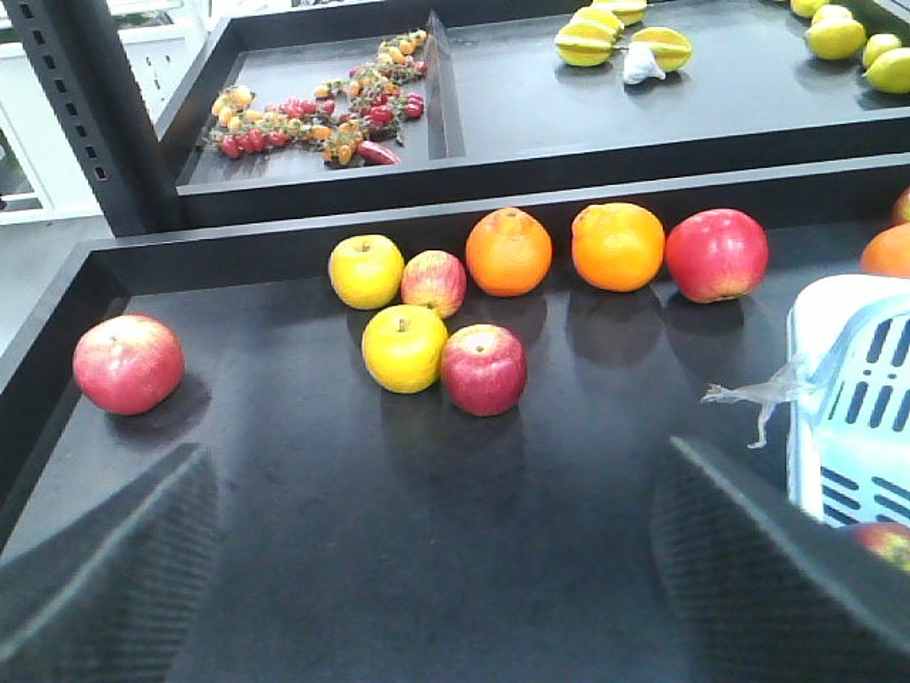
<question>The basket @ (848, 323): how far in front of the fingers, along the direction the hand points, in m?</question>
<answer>0.242 m.</answer>
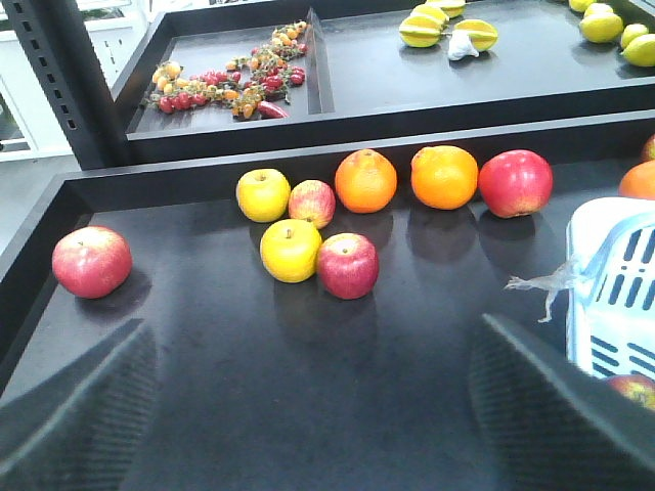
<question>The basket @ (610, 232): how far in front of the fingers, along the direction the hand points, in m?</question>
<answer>0.241 m.</answer>
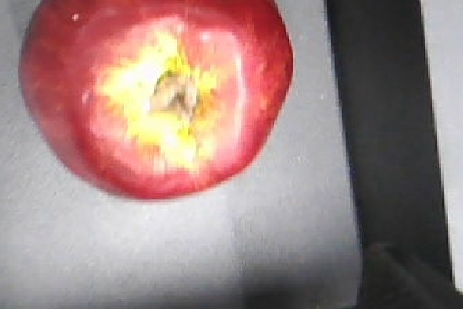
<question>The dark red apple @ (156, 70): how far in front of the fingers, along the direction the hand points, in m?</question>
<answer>0.059 m.</answer>
